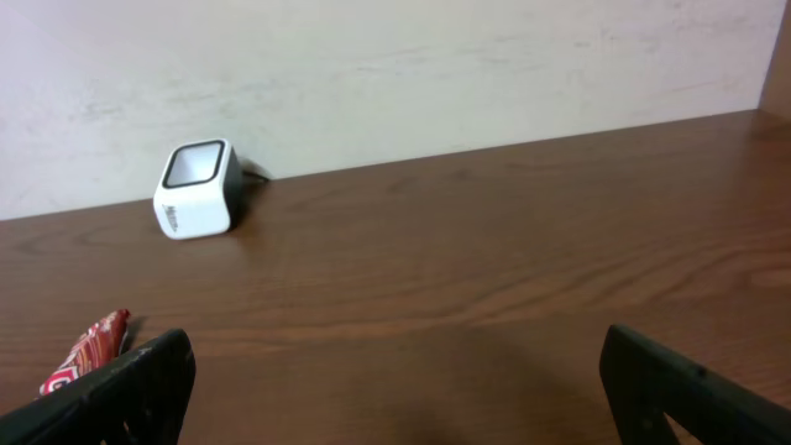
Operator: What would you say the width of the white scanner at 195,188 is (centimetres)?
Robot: ~11.1 cm
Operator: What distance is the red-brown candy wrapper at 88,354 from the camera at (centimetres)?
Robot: ~31.8 cm
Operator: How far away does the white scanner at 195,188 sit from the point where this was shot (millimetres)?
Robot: ~475 mm
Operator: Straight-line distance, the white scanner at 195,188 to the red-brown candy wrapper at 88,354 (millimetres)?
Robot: ~214 mm
